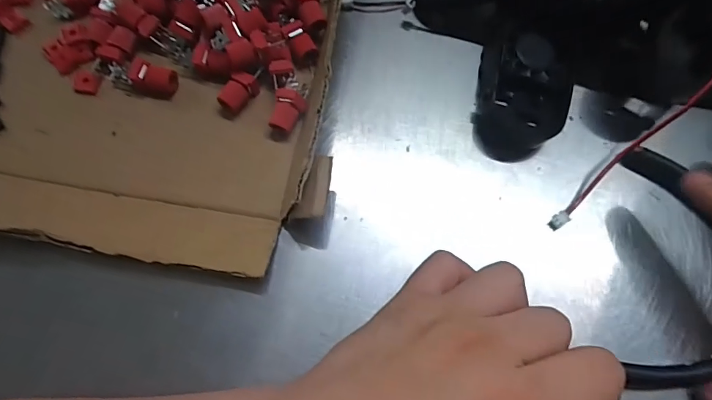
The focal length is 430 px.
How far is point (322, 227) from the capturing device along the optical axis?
247 mm

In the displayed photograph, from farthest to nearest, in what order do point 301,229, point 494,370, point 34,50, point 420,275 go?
1. point 34,50
2. point 301,229
3. point 420,275
4. point 494,370

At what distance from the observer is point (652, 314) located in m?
0.223

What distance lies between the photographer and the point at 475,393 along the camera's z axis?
15.0 cm

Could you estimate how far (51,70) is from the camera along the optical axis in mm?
258

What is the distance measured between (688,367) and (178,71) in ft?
1.017

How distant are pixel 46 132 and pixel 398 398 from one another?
234 millimetres

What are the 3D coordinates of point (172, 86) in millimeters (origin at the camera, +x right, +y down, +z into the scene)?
(-109, -67, 253)

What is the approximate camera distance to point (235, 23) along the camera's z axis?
24.6cm

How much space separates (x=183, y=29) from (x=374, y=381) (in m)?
0.225

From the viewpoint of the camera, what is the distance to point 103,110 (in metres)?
0.252

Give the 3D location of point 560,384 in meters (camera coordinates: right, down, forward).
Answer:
(0.074, 0.067, 0.155)

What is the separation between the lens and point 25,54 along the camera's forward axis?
264 millimetres

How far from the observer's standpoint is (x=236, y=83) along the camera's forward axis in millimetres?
247

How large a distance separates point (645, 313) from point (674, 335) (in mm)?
15

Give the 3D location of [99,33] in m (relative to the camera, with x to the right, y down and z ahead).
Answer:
(-0.154, -0.100, 0.257)

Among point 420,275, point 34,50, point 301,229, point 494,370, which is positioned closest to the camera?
point 494,370

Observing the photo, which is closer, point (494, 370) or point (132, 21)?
point (494, 370)

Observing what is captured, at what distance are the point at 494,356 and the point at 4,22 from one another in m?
0.343

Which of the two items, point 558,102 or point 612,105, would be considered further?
point 612,105

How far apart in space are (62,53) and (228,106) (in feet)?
0.355

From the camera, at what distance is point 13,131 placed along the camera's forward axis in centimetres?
24.2

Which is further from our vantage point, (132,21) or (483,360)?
(132,21)
